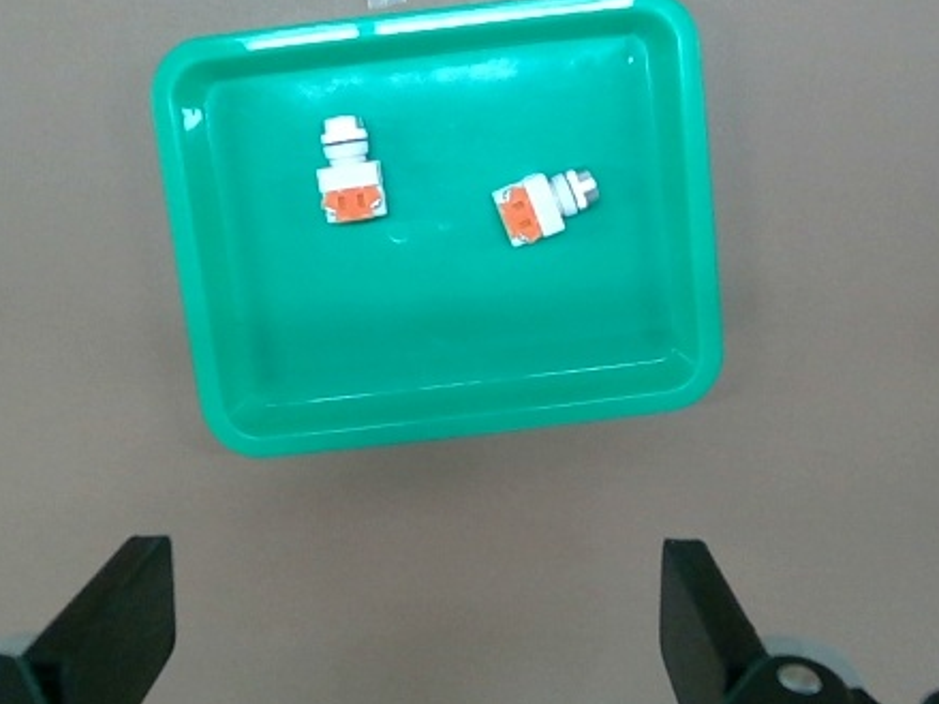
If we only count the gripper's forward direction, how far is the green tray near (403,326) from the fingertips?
15 inches
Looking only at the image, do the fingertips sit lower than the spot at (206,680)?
no
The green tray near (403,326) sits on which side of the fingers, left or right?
left
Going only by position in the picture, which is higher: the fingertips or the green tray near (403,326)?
the green tray near (403,326)
